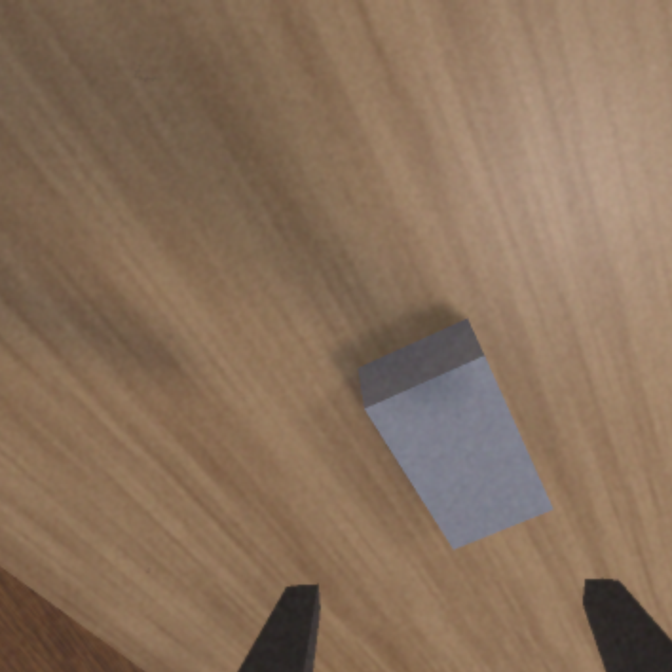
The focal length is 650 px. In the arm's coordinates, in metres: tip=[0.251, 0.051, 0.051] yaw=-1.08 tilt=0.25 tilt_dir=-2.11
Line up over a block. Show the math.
Block: pixel (454, 435)
Going straight down, the gripper lands at: (415, 446)
Error right in the image ≈ 0.009 m
Error up in the image ≈ 0.002 m
Image right, in the arm's axes = (cos(yaw), sin(yaw)) = (cos(-1.08), sin(-1.08)) = (0.471, -0.882)
Image up, in the arm's axes = (-sin(yaw), cos(yaw)) = (0.882, 0.471)
Move = error right × image right + error up × image up = 0.009 × (0.471, -0.882) + 0.002 × (0.882, 0.471) = (0.006, -0.007) m
New position = tip + move = (0.251, 0.051) + (0.006, -0.007) = (0.257, 0.044) m
Length of the move = √(0.006² + (-0.007)²) = 0.009 m
Already lined up (within 0.02 m)? 0.009 < 0.02, so yes
